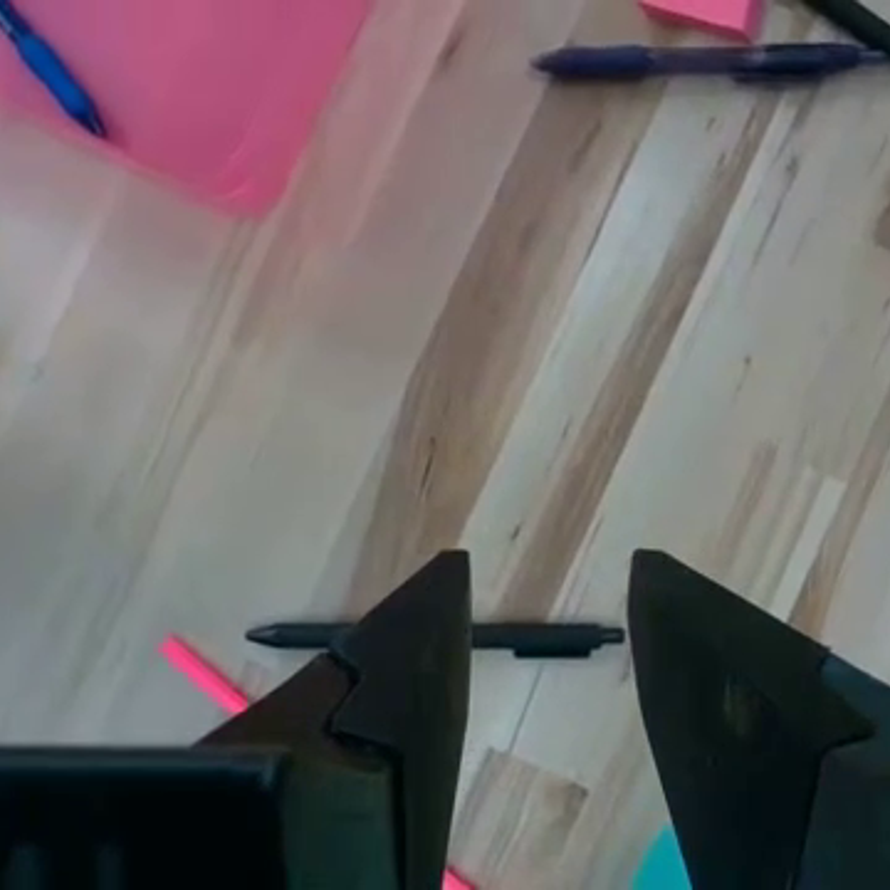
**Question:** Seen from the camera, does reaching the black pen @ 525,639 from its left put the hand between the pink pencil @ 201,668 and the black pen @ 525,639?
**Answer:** yes

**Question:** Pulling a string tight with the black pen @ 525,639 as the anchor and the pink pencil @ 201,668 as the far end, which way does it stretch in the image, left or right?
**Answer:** left

